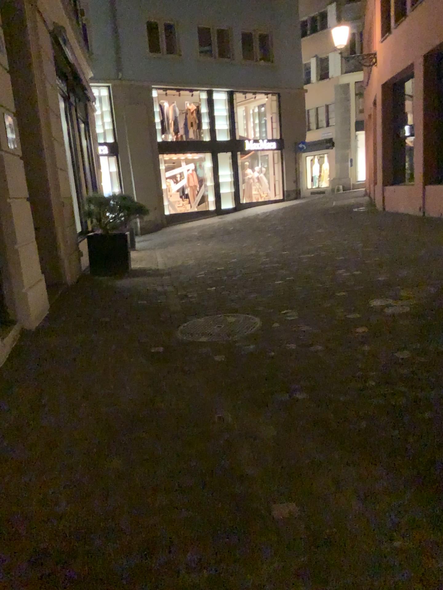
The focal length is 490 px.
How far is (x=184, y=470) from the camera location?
2076 millimetres

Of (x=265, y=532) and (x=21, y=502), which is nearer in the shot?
(x=265, y=532)

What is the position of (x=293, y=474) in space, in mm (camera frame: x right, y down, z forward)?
(293, 752, 1975)

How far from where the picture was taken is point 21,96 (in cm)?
422

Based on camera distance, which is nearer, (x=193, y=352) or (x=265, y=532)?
(x=265, y=532)

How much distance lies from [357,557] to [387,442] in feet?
2.07

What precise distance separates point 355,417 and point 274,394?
19.4 inches

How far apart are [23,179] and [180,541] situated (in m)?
3.46

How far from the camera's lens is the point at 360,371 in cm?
280

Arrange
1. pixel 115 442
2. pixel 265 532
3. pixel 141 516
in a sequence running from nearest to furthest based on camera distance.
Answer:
pixel 265 532, pixel 141 516, pixel 115 442

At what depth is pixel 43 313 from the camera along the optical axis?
4367 millimetres

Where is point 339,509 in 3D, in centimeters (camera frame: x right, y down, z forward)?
(43, 79, 176)

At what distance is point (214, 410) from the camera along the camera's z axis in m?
2.57

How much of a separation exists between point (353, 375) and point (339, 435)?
0.63 m

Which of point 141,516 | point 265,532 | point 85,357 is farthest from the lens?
point 85,357

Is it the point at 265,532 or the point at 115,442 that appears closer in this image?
the point at 265,532

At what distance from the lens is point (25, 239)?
4.14 metres

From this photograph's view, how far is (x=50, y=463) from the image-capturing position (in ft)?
7.05

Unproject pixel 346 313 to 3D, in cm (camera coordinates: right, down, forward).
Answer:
(97, 19, 379)

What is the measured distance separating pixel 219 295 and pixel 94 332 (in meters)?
1.40

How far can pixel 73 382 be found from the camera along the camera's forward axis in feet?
9.78

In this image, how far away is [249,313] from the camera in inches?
164

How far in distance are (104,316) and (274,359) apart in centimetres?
186
